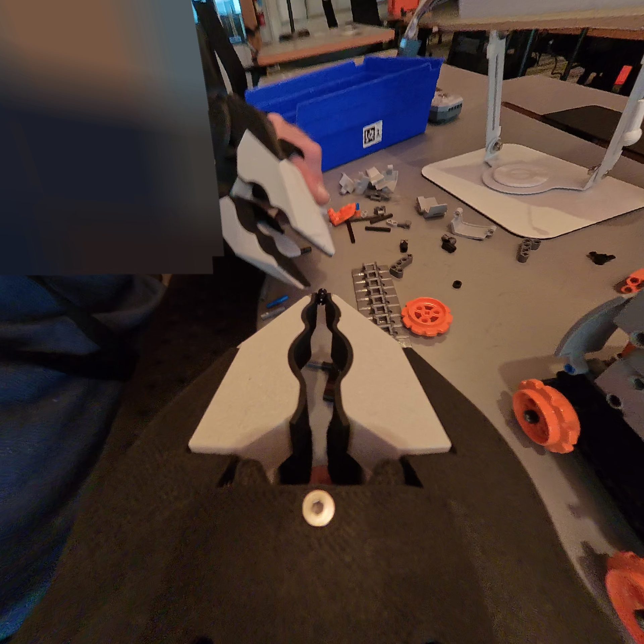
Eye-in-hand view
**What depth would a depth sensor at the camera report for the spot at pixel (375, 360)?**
approx. 0.089 m

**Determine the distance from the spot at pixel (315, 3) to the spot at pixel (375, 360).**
approx. 7.267 m

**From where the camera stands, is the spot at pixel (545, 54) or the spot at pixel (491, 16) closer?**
the spot at pixel (491, 16)

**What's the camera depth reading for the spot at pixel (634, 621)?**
approx. 0.110 m

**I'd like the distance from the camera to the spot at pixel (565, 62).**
approx. 1.919 m

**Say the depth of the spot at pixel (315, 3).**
approx. 4.731 m

